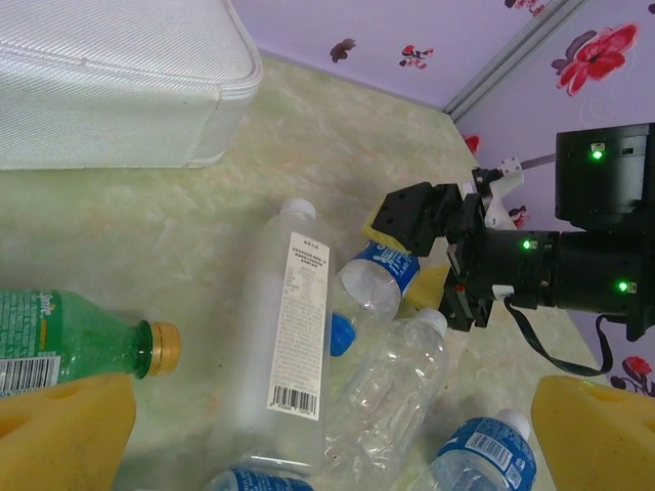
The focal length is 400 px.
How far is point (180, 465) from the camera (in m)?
0.23
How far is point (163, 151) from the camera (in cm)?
30.7
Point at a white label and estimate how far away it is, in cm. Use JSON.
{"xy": [294, 386], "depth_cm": 22.8}
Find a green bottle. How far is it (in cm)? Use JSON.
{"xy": [57, 340], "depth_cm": 17.7}
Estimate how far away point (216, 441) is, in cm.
22.4
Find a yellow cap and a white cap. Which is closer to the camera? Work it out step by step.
Yellow cap: pixel (167, 345), depth ≈ 22.4 cm
White cap: pixel (294, 205), depth ≈ 33.5 cm
Depths: 22.4 < 33.5
Closer to the camera: yellow cap
